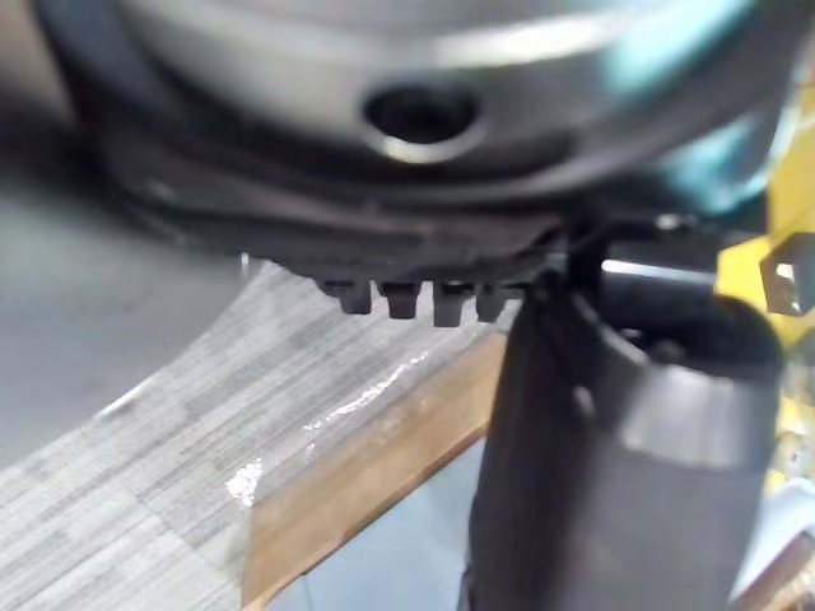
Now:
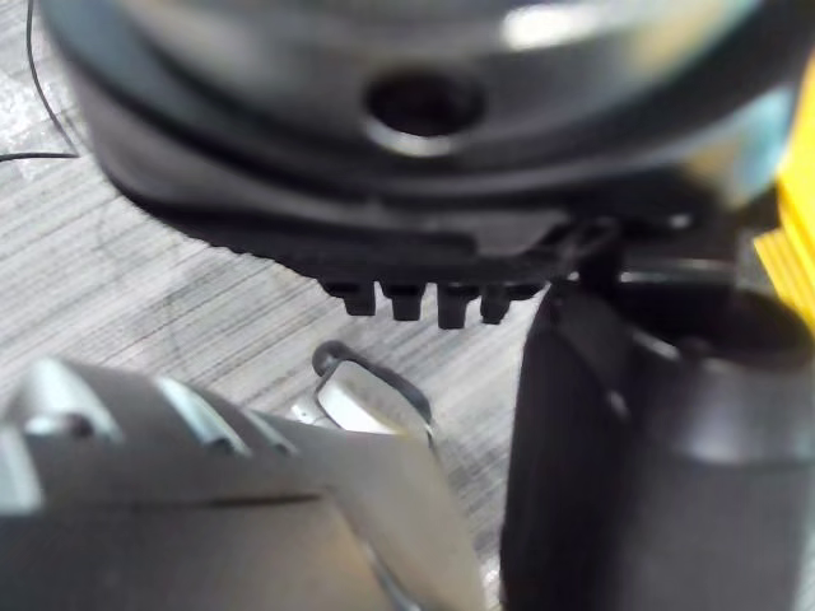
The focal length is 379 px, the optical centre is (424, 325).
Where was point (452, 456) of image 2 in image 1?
hidden
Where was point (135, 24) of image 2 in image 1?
moved
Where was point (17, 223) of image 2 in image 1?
out of view
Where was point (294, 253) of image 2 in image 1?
on the gripper
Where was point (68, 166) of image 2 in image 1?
out of view
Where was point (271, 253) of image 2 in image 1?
on the gripper
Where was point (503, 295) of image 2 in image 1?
on the gripper
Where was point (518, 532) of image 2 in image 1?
on the gripper
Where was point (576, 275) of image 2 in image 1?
on the gripper
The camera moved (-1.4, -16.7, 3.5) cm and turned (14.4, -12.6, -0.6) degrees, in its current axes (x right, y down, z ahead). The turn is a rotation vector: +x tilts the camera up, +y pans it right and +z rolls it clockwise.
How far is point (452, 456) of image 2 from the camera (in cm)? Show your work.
Match in image 1: hidden, so can't triangulate
Depth ≈ 61.0 cm
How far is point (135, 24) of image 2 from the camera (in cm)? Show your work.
Match in image 1: it moved, so can't triangulate
Depth ≈ 4.0 cm
